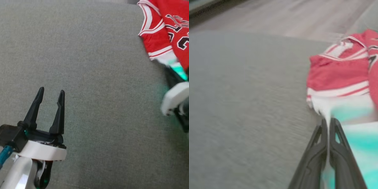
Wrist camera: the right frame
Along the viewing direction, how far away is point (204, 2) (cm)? I'd say 183.3 cm.
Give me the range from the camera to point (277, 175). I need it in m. I'd estimate 0.113 m.
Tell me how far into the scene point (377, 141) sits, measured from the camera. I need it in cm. Close to 9.0 cm.
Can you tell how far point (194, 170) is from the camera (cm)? It's 14.3 cm away.
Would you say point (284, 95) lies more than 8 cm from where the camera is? yes
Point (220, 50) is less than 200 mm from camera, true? no
